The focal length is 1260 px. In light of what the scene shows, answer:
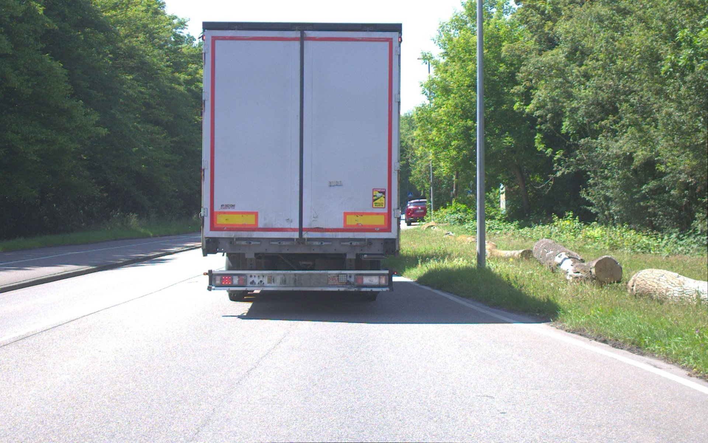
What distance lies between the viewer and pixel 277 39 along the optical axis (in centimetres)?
1568

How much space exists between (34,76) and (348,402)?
3444 cm

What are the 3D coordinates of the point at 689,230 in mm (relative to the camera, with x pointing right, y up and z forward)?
(9501, -374, 35525)

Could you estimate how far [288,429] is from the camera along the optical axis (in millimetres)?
8352

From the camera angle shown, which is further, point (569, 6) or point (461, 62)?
point (461, 62)

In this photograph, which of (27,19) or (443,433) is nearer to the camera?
(443,433)

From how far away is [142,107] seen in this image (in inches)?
2583

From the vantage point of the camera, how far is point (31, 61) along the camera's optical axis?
4238 centimetres

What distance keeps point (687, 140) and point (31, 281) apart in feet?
48.3

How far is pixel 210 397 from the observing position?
9864 millimetres

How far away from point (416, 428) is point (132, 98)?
5121cm

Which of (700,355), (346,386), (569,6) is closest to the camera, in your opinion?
(346,386)

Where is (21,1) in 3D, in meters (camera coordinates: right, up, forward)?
(-10.65, 6.89, 40.71)

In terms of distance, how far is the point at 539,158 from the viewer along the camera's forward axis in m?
52.4

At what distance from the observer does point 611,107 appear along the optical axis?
40.9 metres

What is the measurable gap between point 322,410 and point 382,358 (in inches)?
121

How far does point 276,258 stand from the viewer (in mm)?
18331

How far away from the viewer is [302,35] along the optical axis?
1573cm

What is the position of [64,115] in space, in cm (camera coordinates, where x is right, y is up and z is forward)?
(-1031, 361, 4539)

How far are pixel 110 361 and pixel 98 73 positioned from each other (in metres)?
47.3

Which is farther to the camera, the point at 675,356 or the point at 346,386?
the point at 675,356

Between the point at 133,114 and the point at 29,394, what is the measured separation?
51463 millimetres

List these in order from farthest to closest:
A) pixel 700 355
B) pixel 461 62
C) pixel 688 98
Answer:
pixel 461 62 > pixel 688 98 > pixel 700 355
